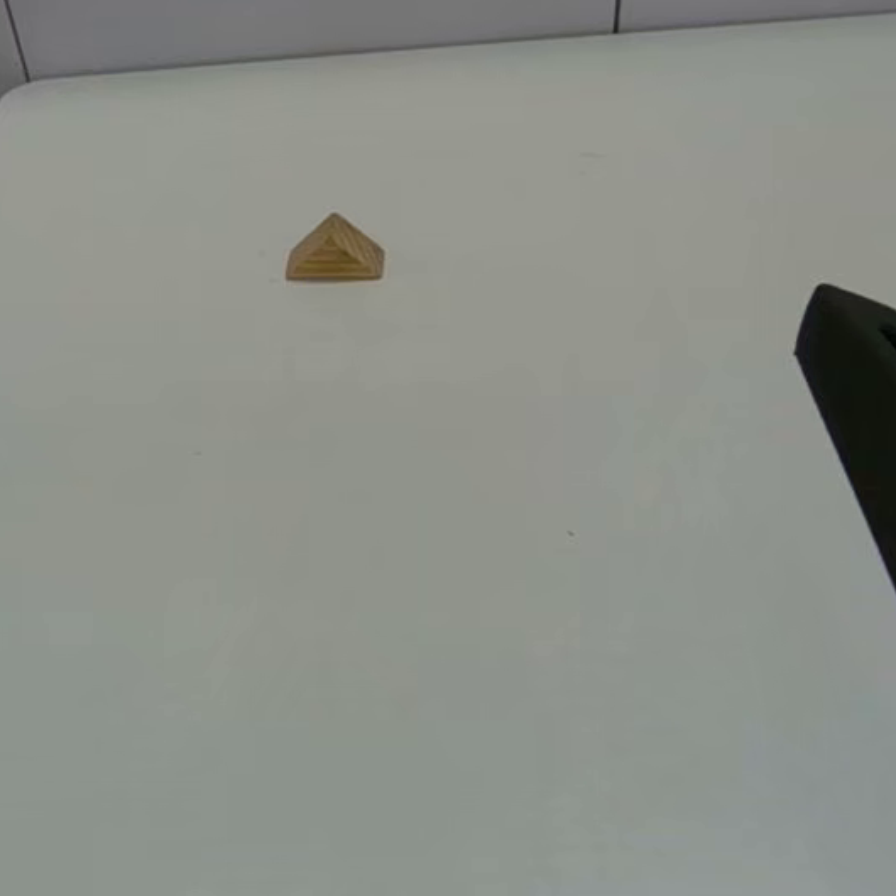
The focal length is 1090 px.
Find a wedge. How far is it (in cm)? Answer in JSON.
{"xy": [335, 251], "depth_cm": 53.7}
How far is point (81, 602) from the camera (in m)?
0.401
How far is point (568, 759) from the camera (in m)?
0.342
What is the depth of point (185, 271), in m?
0.556
